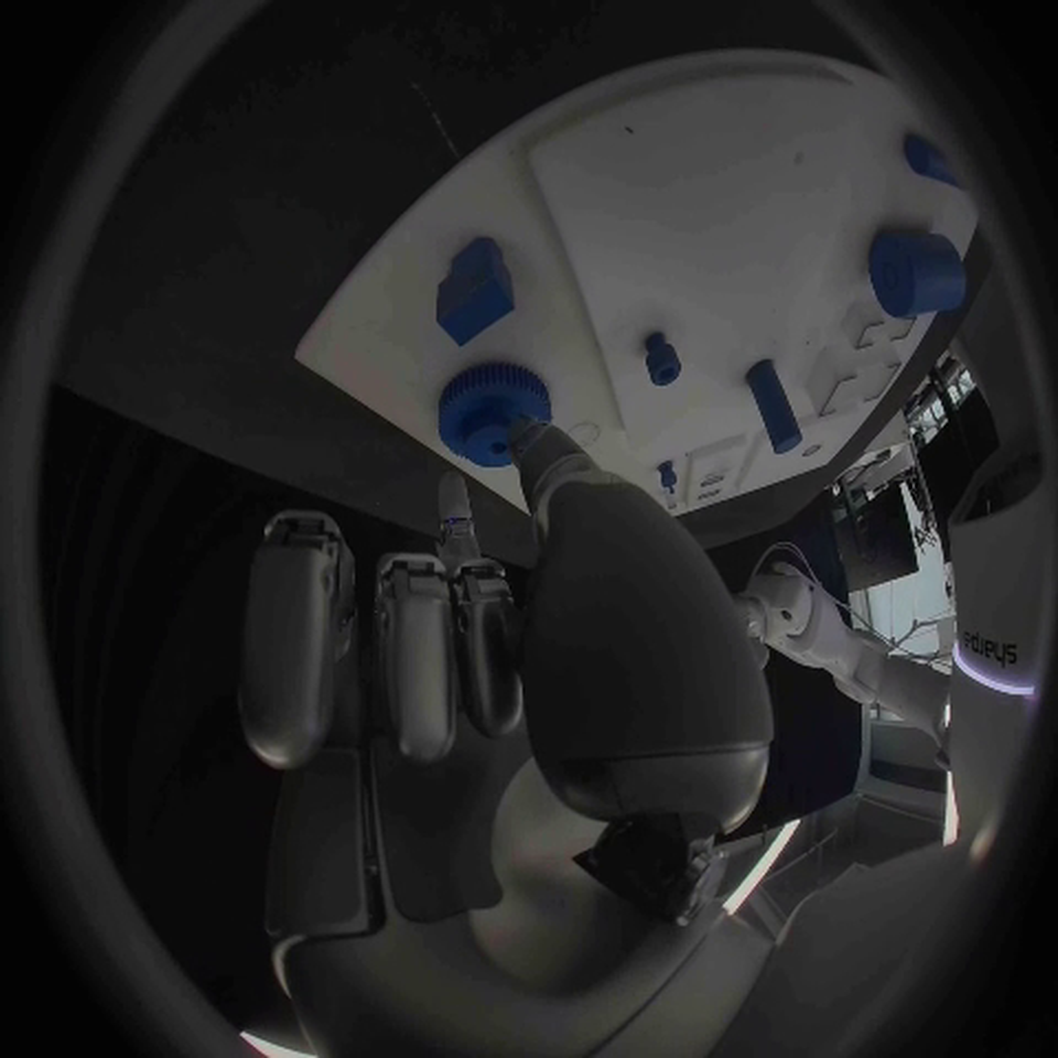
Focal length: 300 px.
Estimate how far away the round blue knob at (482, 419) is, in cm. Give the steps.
Real span: about 5.2 cm
Edge pixels: (453, 453), (526, 371)
Apparent span = sqrt((526 - 453)^2 + (453 - 371)^2) = 110 px
Depth = focal length * real span / apparent span = 300 * 5.2 / 110 = 14.2 cm
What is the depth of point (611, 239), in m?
0.07
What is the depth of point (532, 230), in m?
0.08
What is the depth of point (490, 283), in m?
0.07
